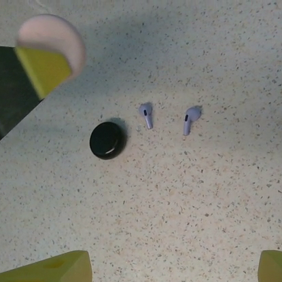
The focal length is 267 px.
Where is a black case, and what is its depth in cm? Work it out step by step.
Pixel: (107, 139)
Endpoints: (94, 154), (120, 127)
Size in pixels = √((120 − 94)² + (154 − 127)²) = 37 px
Actual size ≈ 4.7 cm
Depth = focal length × actual size / size in pixels = 267 × 4.7 / 37 = 33.9 cm
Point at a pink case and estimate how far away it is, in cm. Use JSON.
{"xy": [54, 41], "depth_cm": 19.9}
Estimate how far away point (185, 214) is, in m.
0.29
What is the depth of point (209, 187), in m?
0.29
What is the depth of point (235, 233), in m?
0.27
